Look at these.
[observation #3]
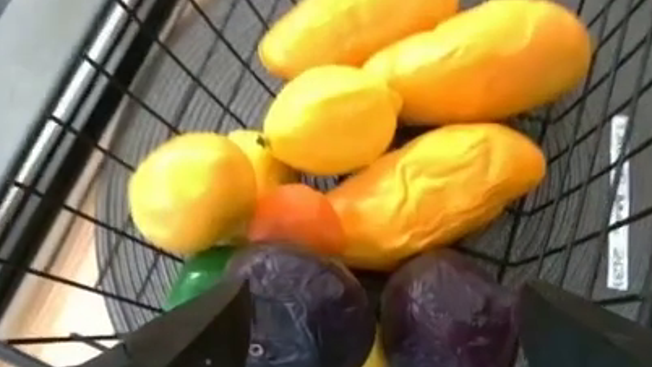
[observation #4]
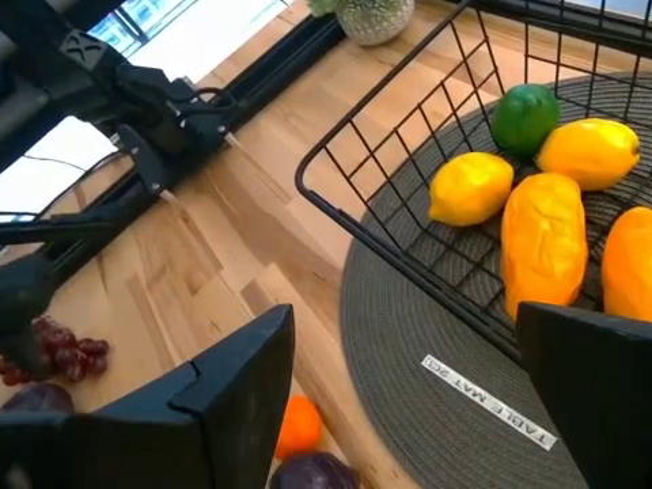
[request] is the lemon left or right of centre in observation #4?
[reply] right
